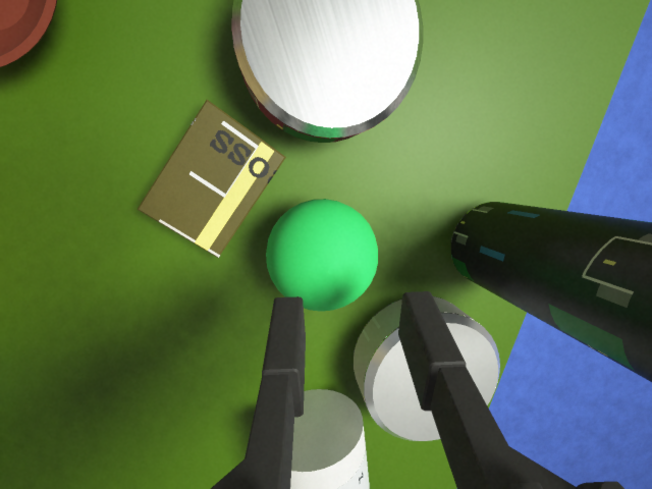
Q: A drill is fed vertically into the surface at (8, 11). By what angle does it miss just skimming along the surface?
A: 90°
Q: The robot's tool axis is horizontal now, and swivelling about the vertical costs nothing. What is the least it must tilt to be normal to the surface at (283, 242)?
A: 37°
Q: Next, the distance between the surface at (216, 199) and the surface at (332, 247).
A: 7cm
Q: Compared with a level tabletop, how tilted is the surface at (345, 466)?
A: 29°
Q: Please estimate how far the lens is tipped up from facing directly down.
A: 15°
